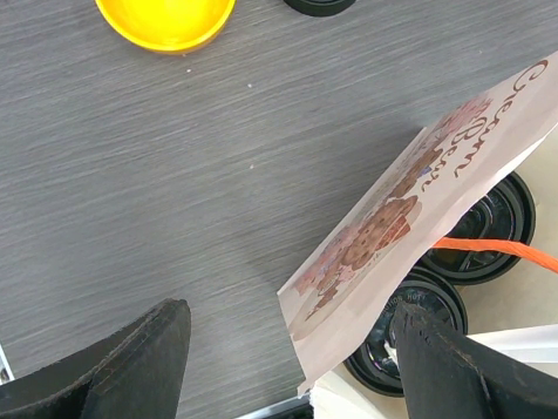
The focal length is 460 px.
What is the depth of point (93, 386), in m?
0.080
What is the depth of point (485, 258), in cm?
29.4
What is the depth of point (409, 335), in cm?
13.0
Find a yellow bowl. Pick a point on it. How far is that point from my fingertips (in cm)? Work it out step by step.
Where the fingertips would meet: pixel (290, 308), depth ≈ 14.9 cm
Yellow bowl: pixel (165, 8), depth ≈ 38.8 cm
Ahead = object depth - fingertip depth = 38.8 - 14.9 = 23.9 cm
Right of the fingertips ≈ -11.1 cm
Down from the fingertips ≈ -22.4 cm
Distance = √(ahead² + right² + down²) = √(23.9² + (-11.1)² + (-22.4)²) = 34.6 cm
